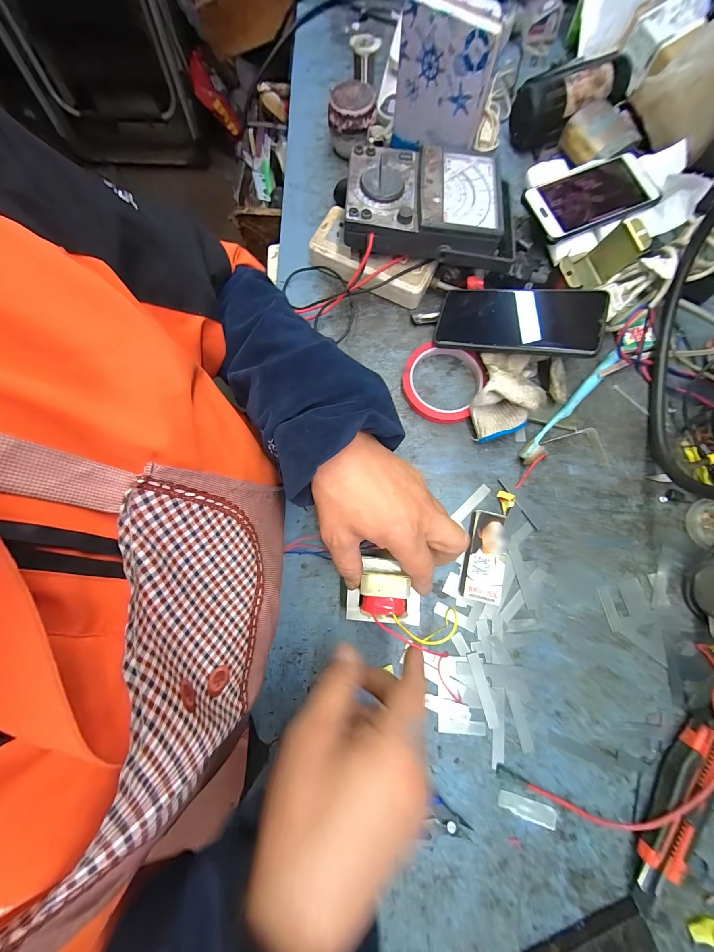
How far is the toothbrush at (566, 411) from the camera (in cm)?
35.0
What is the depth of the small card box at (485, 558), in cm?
32.1
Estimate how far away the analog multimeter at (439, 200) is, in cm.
34.7
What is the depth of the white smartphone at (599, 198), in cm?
37.4
